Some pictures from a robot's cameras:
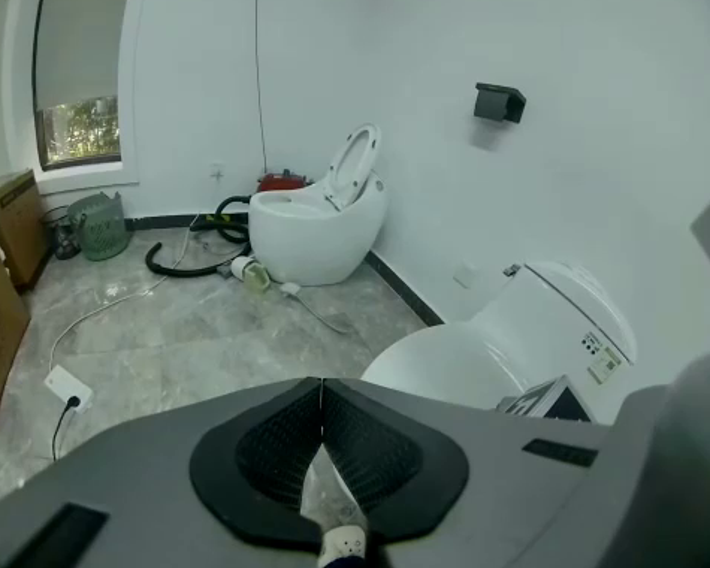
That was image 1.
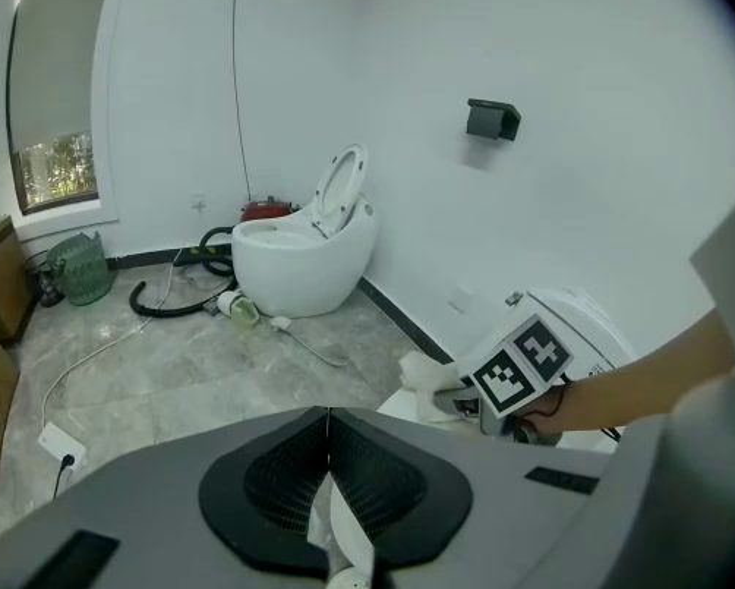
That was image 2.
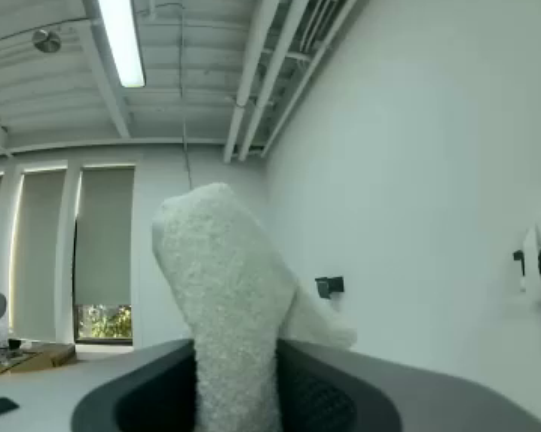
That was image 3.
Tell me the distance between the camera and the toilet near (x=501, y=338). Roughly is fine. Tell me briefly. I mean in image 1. 57 cm or so.
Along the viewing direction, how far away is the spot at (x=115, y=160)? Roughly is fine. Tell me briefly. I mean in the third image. About 226 cm from the camera.
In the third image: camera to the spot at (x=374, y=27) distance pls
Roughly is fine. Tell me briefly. Close to 101 cm.
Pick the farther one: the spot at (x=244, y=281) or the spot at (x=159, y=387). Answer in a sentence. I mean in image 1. The spot at (x=244, y=281) is further away.
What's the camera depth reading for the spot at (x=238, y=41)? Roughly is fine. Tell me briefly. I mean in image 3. Roughly 158 cm from the viewpoint.
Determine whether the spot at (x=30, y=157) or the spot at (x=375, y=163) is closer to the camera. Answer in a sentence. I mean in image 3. The spot at (x=375, y=163) is closest.
